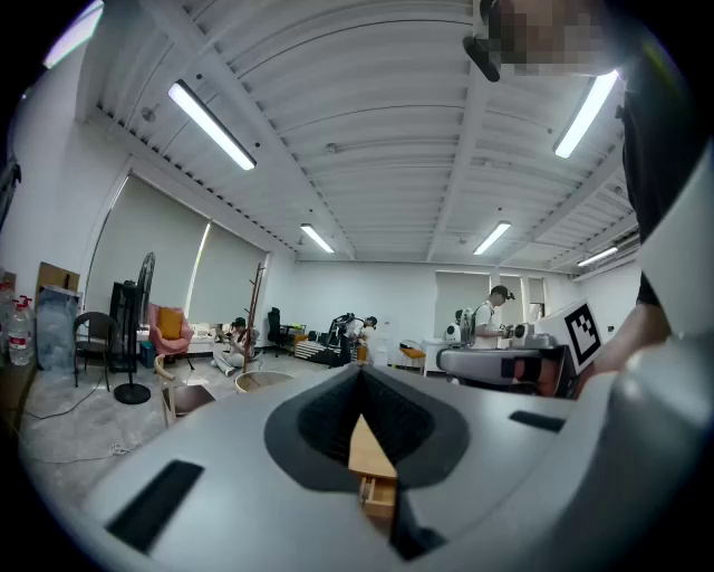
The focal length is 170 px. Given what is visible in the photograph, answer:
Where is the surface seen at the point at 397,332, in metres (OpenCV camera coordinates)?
(0.965, 1.120, 3.852)

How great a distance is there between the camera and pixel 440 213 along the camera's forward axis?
2318mm

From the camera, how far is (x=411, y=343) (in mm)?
3703

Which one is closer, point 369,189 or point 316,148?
point 316,148

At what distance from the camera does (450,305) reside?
3.760m

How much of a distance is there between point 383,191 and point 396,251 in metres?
2.116

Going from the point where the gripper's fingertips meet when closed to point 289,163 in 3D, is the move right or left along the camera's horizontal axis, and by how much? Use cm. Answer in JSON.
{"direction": "left", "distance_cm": 78.7}

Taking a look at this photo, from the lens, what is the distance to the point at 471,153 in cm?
114.6

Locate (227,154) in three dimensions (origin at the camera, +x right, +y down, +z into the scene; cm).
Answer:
(-163.5, -164.4, 147.5)

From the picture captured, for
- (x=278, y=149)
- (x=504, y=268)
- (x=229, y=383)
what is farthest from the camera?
(x=504, y=268)

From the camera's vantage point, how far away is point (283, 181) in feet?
6.666

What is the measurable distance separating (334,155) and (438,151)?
1131 mm

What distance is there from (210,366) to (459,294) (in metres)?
5.249

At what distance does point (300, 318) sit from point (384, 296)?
2.347 m

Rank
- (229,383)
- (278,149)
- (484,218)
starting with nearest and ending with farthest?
(278,149), (229,383), (484,218)

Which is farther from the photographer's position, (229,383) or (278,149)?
(229,383)

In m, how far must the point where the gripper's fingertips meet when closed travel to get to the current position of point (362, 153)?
2.069

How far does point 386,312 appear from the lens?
4.026 metres

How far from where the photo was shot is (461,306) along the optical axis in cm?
369.4

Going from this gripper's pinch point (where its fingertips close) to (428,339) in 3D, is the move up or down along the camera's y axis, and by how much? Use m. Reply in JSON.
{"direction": "down", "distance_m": 1.205}

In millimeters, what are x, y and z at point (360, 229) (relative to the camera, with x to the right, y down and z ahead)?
(76, -1099, 3218)

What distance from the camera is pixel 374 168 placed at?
1736mm

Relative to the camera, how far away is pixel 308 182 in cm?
200.1

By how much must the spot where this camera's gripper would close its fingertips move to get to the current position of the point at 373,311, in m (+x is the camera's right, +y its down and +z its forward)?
(0.390, 0.587, 3.995)

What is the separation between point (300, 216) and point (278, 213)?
17.42 inches

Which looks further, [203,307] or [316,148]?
[203,307]

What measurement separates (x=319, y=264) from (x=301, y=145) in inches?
134.45
